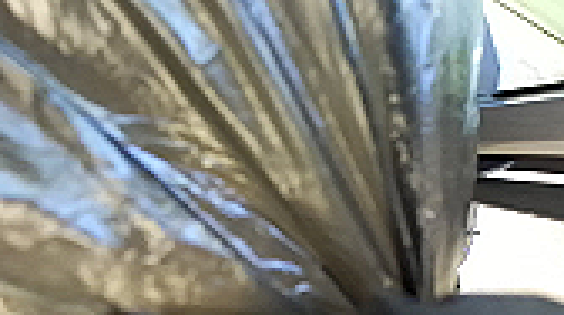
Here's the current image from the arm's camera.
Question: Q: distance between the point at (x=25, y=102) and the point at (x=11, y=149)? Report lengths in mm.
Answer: The distance is about 15 mm.

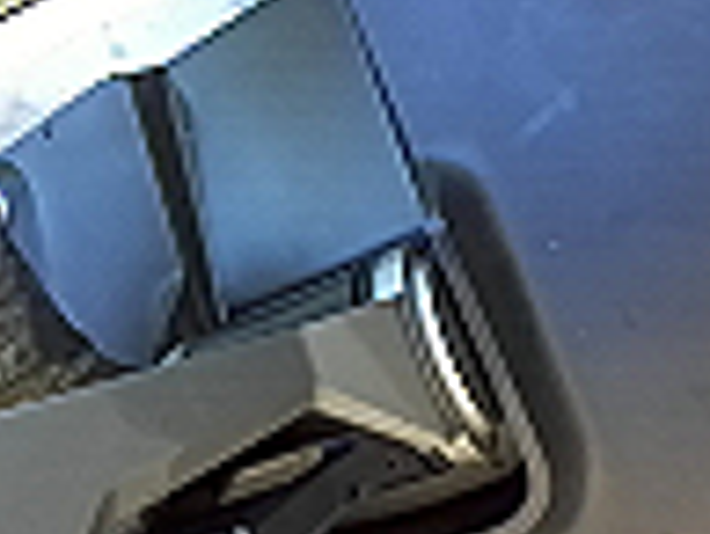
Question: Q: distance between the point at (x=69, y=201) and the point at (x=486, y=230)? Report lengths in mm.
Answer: The distance is about 366 mm.

